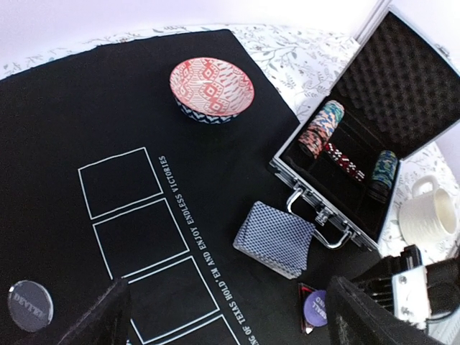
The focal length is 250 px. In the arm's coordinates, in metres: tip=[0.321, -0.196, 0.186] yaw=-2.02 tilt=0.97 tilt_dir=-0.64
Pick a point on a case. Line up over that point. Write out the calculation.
Case: at (398, 89)
Spot straight below the gripper: (185, 291)
Gap right in the picture: about 0.306 m
Gap up in the picture: about 0.273 m
Picture right, in the arm's axes = (cos(yaw), sin(yaw)) = (cos(-2.02), sin(-2.02)) = (-0.434, -0.901)
Picture up, in the arm's axes = (-sin(yaw), cos(yaw)) = (0.901, -0.434)
Move = gap right * picture right + gap up * picture up = 0.306 * (-0.434, -0.901) + 0.273 * (0.901, -0.434) = (0.113, -0.394) m
New position = tip + move = (0.321, -0.196) + (0.113, -0.394) = (0.434, -0.590) m
Length of the move = sqrt(0.113^2 + (-0.394)^2) = 0.410 m
Lined up before the move (within 0.02 m)? 0.410 >= 0.02, so no
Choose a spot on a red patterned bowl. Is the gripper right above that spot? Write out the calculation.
Red patterned bowl: at (211, 89)
Spot straight below the gripper: (185, 291)
Gap right in the picture: about 0.017 m
Gap up in the picture: about 0.289 m
Picture right, in the arm's axes = (cos(yaw), sin(yaw)) = (cos(-2.02), sin(-2.02)) = (-0.434, -0.901)
Picture up, in the arm's axes = (-sin(yaw), cos(yaw)) = (0.901, -0.434)
Move = gap right * picture right + gap up * picture up = 0.017 * (-0.434, -0.901) + 0.289 * (0.901, -0.434) = (0.253, -0.141) m
New position = tip + move = (0.321, -0.196) + (0.253, -0.141) = (0.574, -0.337) m
Length of the move = sqrt(0.253^2 + (-0.141)^2) = 0.290 m
Lined up (within 0.02 m)? 0.290 >= 0.02, so no
